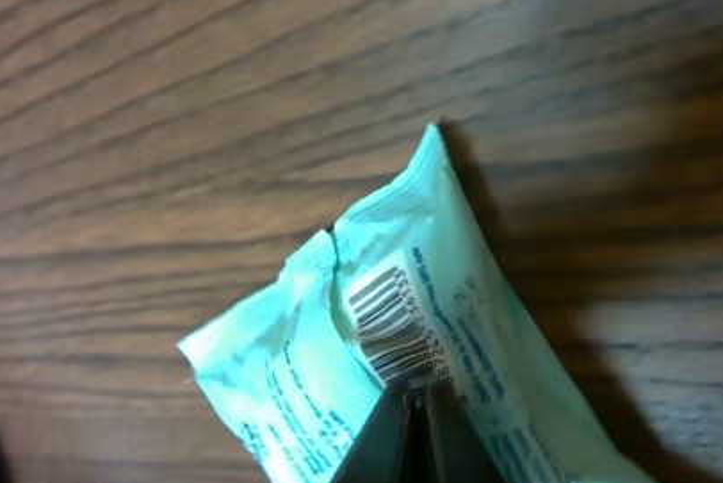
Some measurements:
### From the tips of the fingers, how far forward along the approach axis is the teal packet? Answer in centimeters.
1.4 cm

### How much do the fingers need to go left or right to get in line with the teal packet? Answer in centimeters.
Left by 0.5 cm

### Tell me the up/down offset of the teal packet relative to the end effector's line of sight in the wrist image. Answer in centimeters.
Up by 1.2 cm

